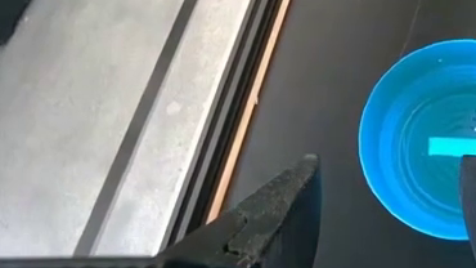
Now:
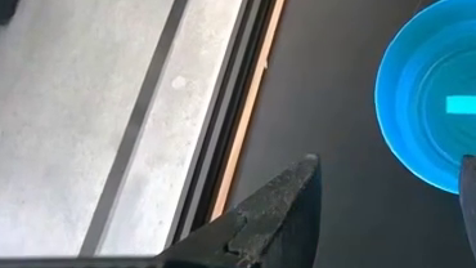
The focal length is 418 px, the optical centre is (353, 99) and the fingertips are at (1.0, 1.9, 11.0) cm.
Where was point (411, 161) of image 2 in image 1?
[392, 202]
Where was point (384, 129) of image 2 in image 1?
[366, 169]
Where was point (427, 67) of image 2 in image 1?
[411, 109]
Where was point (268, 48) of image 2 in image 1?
[259, 83]
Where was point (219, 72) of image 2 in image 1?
[213, 99]
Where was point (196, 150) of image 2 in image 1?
[186, 177]
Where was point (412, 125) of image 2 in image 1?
[394, 165]
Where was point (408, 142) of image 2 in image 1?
[389, 182]
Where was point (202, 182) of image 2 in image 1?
[191, 210]
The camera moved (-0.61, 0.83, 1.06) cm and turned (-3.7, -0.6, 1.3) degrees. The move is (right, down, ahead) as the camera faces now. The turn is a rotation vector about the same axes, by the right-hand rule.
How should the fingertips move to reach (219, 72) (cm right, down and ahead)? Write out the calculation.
Same point in image 1: (213, 99)
Lens distortion: small
Corrected for the turn = (213, 99) rotated by (3.7, 0.6, -1.3) degrees = (217, 75)
Disparity in y = 75 - 72 = 3 px, too small to triangulate
Estimated depth ~ 33.1 cm
Right of the camera = (x - centre x) * depth / focal length = (219 - 353) * 33.1 / 418 = -10.6 cm
Down from the camera = (y - centre y) * depth / focal length = (72 - 99) * 33.1 / 418 = -2.1 cm
Offset = (right, down, depth) - fingertips = (-10.6, -2.1, 33.1) - (1.0, 1.9, 11.0) = (-11.6, -4.0, 22.1) cm
Would closing now pinch that exact spot? no
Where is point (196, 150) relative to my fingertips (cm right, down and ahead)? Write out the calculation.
Same point in image 1: (186, 177)
Lens distortion: small
Corrected for the turn = (186, 177) rotated by (3.7, 0.6, -1.3) degrees = (194, 153)
Disparity in y = 153 - 150 = 3 px, too small to triangulate
Estimated depth ~ 32.0 cm
Right of the camera = (x - centre x) * depth / focal length = (196 - 353) * 32.0 / 418 = -12.0 cm
Down from the camera = (y - centre y) * depth / focal length = (150 - 99) * 32.0 / 418 = 3.9 cm
Offset = (right, down, depth) - fingertips = (-12.0, 3.9, 32.0) - (1.0, 1.9, 11.0) = (-13.0, 2.0, 21.0) cm
Would closing now pinch that exact spot? no
